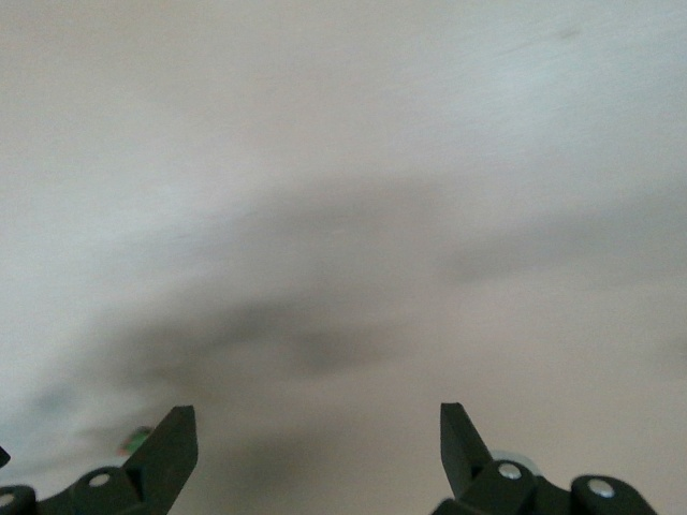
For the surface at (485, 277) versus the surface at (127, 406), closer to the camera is the surface at (485, 277).
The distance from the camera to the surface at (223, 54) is 26.3 cm.
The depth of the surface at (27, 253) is 32.0 cm.
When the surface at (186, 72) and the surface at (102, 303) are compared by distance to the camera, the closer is the surface at (186, 72).
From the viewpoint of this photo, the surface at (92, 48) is 27.4 cm away.
